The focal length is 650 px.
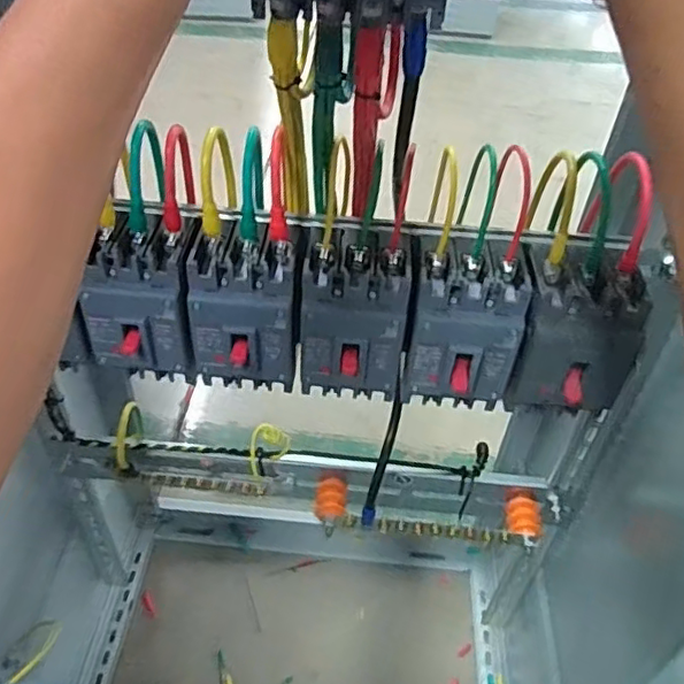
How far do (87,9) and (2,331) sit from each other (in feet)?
0.333

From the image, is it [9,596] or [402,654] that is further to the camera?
[402,654]

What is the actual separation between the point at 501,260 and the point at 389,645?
746 millimetres

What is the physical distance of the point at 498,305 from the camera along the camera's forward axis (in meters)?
0.459

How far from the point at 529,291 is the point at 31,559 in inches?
24.64

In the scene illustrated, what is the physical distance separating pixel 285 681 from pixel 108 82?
0.974m

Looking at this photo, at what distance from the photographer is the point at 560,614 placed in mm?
783

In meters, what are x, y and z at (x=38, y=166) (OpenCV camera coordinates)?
(-0.092, -0.054, 0.190)

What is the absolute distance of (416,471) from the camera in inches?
28.69

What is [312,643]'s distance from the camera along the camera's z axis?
3.332ft

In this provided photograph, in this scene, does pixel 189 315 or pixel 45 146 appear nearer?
pixel 45 146

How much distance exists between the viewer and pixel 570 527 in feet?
2.536

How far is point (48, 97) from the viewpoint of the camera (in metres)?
0.183

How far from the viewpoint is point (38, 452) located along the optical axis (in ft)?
2.323

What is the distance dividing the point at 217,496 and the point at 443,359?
2.630ft

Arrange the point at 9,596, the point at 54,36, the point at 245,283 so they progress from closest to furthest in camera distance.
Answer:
the point at 54,36 → the point at 245,283 → the point at 9,596

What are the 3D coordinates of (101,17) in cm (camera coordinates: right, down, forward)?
(-7.1, -9.6, 18.2)

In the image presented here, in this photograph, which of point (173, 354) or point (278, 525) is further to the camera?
point (278, 525)

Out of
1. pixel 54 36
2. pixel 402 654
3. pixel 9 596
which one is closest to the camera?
pixel 54 36

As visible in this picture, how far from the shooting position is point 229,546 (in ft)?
3.692

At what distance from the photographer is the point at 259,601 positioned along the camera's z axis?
104.8cm

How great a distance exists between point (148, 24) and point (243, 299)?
0.911 ft

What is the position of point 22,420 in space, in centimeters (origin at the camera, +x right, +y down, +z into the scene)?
(-11.3, 2.7, 22.9)
